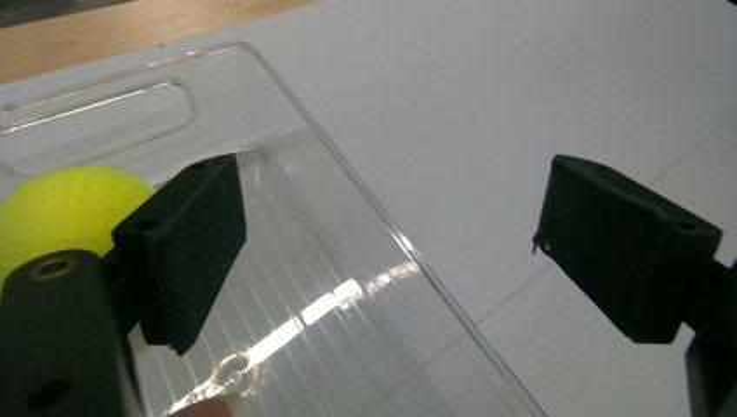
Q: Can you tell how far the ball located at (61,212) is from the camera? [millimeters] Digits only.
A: 143
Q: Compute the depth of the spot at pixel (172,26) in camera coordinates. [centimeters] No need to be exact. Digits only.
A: 34
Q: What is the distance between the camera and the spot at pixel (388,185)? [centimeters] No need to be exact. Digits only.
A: 24
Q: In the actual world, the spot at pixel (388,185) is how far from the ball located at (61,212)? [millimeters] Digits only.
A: 165
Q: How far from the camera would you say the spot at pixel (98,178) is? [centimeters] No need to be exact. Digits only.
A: 16
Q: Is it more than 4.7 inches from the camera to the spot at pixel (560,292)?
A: yes
